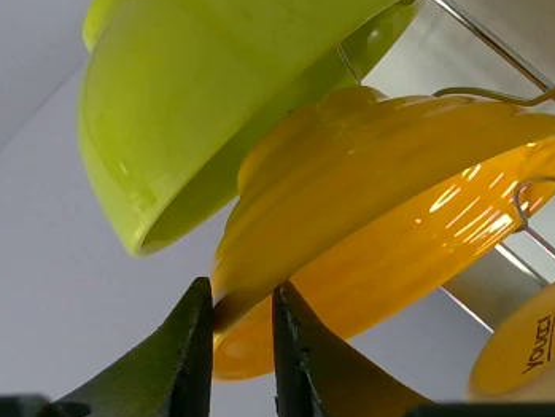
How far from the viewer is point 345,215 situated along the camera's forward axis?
12.7 cm

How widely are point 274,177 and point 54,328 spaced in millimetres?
617

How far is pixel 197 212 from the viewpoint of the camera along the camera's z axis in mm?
216

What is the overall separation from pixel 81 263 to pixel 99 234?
3.8 cm

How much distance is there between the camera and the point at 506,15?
213mm

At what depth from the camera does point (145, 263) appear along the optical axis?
70.6cm

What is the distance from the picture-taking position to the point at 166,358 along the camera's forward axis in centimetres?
9.8

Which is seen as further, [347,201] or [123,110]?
[123,110]

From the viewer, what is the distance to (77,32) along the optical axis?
67.9cm

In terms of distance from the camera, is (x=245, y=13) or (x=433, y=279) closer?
(x=245, y=13)

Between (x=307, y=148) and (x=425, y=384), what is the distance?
605 millimetres

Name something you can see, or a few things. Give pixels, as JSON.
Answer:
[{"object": "glossy ribbed orange bowl", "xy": [399, 212]}]

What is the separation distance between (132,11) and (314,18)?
4.8cm

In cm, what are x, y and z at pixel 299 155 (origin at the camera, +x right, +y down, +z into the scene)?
(0.5, -1.2, 14.6)

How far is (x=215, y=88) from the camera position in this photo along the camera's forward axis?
0.141 metres

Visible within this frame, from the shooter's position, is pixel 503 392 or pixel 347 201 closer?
pixel 347 201

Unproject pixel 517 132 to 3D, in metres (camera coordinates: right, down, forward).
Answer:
(0.049, -0.015, 0.128)

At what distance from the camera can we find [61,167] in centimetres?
71.8
